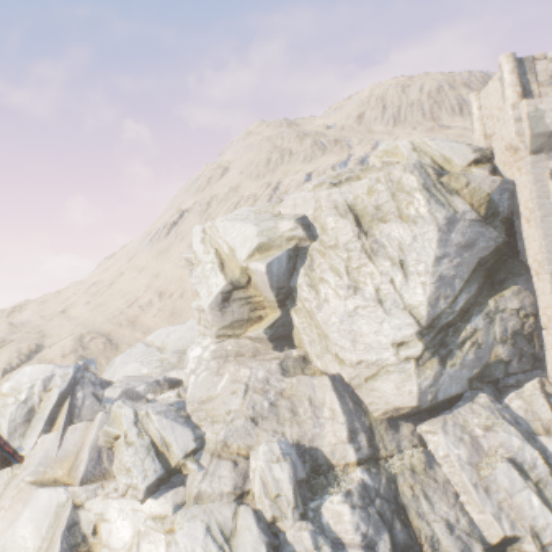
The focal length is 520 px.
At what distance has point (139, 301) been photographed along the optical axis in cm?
6262

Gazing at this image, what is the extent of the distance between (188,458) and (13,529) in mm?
9403

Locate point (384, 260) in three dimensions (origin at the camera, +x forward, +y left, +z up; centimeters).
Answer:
(3102, -597, 84)

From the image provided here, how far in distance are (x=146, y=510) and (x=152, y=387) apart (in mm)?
8565

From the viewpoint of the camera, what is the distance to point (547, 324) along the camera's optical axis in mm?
30945

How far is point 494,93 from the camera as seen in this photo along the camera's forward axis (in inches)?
1553

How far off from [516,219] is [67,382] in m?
29.0

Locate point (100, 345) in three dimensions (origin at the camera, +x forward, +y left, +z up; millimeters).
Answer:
(50415, 17750, -7027)

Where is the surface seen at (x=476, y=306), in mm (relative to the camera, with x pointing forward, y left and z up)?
(31036, -10908, -1741)

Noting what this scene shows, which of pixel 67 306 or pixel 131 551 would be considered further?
pixel 67 306

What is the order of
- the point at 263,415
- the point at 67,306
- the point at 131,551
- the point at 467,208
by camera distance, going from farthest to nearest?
the point at 67,306, the point at 467,208, the point at 263,415, the point at 131,551

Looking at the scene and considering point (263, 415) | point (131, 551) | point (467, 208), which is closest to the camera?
point (131, 551)

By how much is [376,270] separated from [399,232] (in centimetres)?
256

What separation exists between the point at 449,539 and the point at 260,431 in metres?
10.1

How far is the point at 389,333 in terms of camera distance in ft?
97.1

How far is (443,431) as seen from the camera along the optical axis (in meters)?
28.5

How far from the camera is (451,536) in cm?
2564

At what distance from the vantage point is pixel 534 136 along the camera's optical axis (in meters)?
30.5

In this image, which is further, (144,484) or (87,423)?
(87,423)

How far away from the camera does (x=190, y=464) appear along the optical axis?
26772mm

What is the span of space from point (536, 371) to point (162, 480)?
22078 millimetres

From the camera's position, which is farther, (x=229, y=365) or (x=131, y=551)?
(x=229, y=365)

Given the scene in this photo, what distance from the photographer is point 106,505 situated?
2554 cm
